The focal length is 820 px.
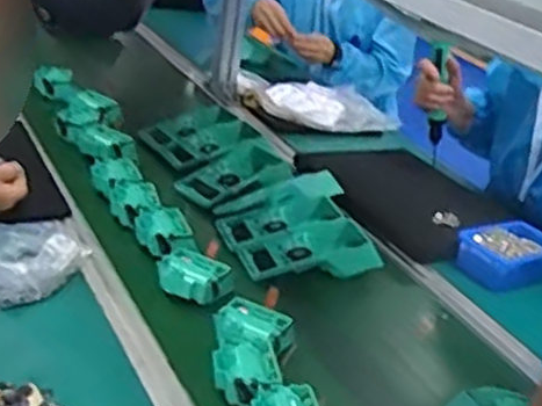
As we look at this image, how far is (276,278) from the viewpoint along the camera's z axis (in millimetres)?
1035

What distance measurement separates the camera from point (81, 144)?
1296 millimetres

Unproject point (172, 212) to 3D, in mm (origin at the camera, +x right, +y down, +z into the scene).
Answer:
(-129, 14, 1083)

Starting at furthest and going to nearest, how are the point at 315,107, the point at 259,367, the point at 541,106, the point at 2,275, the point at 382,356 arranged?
the point at 315,107
the point at 541,106
the point at 382,356
the point at 2,275
the point at 259,367

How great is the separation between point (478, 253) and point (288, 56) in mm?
937

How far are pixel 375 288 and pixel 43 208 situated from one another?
1.487 ft

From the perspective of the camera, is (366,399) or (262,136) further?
(262,136)

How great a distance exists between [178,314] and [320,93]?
755 millimetres

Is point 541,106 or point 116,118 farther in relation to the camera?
point 116,118

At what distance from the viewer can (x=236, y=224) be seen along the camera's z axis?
1145 mm

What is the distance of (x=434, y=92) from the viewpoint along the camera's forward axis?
50.47 inches

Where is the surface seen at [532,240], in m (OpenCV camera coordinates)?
(0.370, 0.054, 1.150)

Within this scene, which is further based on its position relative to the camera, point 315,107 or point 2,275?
point 315,107

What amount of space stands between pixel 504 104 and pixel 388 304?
1.509 ft

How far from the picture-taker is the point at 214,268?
3.198 ft

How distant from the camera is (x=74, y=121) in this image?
4.361 feet

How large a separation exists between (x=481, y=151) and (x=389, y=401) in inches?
19.50

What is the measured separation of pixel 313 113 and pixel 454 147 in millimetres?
302

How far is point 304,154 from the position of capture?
137.8 centimetres

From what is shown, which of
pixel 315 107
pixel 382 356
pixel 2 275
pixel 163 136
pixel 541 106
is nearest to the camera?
pixel 2 275

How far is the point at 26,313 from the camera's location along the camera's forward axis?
929mm

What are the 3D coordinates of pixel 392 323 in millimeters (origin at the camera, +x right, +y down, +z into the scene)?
(156, 154, 1036)

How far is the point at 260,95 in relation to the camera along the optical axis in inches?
63.26
